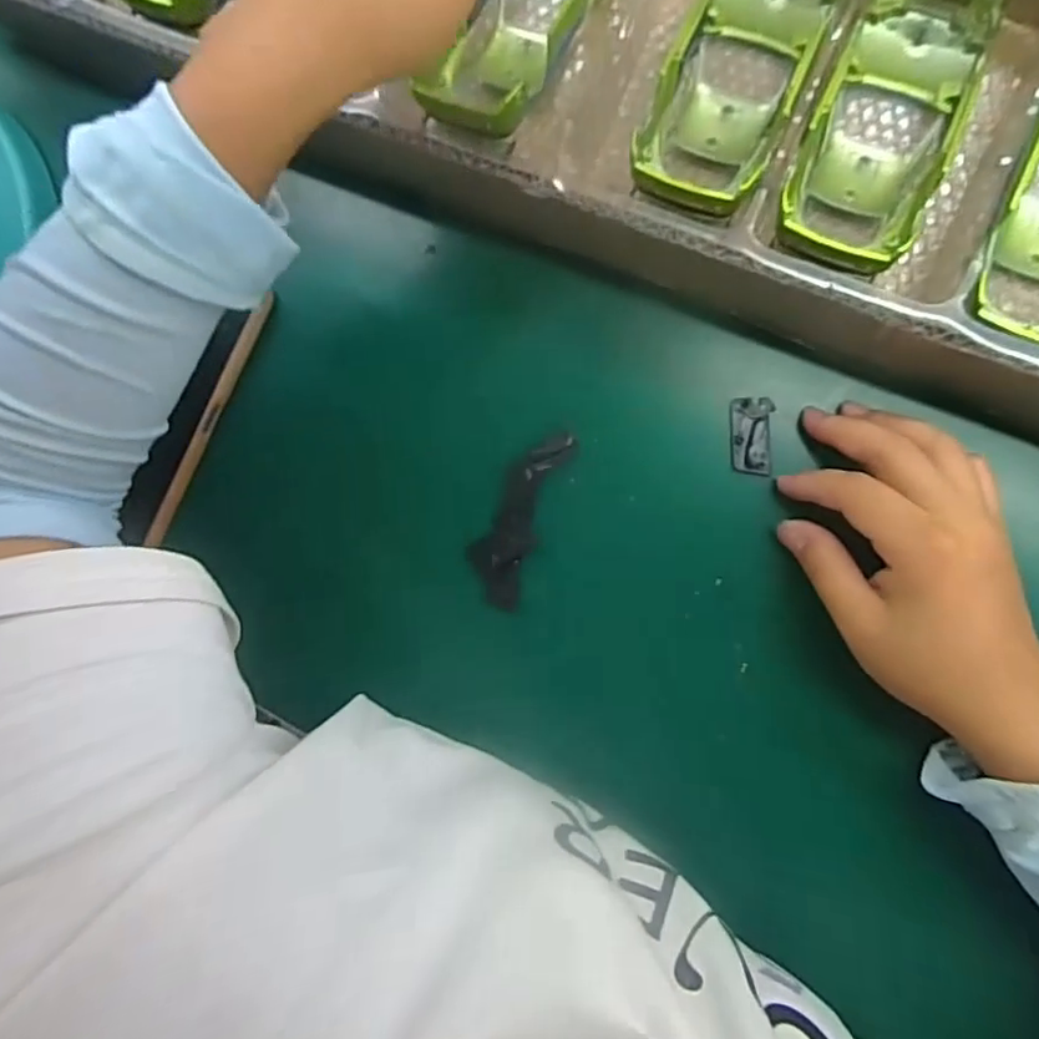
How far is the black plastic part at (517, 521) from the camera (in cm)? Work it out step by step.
Endpoints: (562, 433), (498, 609)
Actual size ≈ 8.8 cm
Size in the image = sqrt((562 - 498)^2 + (609 - 433)^2) = 187 px
Focal length ≈ 710 px
Distance from the camera = focal length * actual size / size in the image = 710 * 8.8 / 187 = 33.4 cm
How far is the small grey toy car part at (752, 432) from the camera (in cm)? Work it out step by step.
Endpoints: (753, 397), (748, 474)
Actual size ≈ 3.5 cm
Size in the image = sqrt((753 - 748)^2 + (474 - 397)^2) = 77 px
Distance from the camera = focal length * actual size / size in the image = 710 * 3.5 / 77 = 32.3 cm
